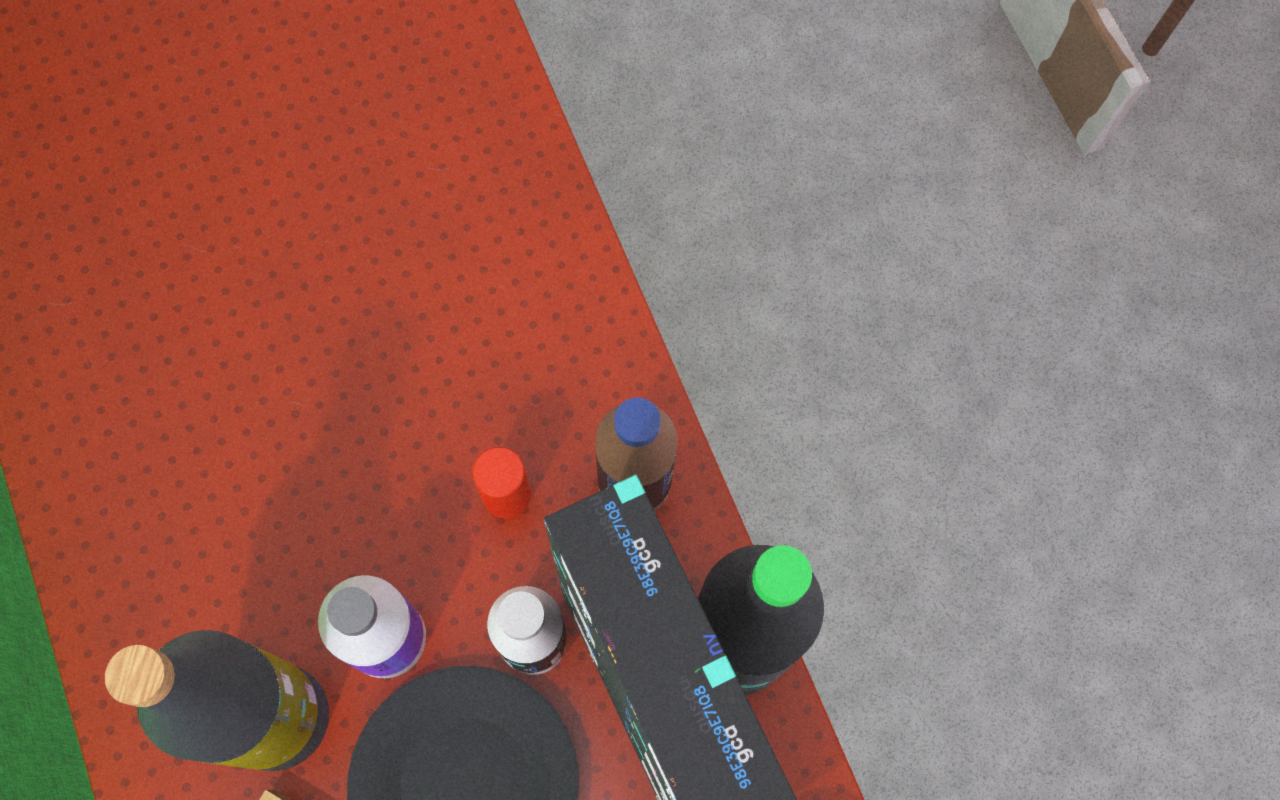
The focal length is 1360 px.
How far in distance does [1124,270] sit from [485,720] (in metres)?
1.503

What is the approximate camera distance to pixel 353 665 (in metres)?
0.918

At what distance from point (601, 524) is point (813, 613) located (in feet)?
0.496

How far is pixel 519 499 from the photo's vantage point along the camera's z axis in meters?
0.990

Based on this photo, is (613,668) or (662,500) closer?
(613,668)

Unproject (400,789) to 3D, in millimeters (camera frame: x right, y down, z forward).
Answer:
(-170, 277, 964)

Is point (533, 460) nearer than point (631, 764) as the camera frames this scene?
No

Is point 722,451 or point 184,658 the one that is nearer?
point 184,658

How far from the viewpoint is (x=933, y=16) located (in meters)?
2.255

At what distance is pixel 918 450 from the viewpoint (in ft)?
6.671

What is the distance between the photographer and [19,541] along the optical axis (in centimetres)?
156.3

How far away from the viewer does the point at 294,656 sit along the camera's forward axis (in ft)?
3.264

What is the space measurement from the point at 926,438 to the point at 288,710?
4.439 ft

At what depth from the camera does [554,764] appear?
0.962 metres

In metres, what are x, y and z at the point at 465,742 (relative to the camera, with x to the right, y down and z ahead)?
(-0.125, 0.246, 0.975)

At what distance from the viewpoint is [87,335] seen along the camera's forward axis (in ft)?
3.497

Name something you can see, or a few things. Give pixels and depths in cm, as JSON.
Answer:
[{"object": "bottle", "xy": [372, 627], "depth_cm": 88.2}]

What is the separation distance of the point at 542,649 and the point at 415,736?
142 mm
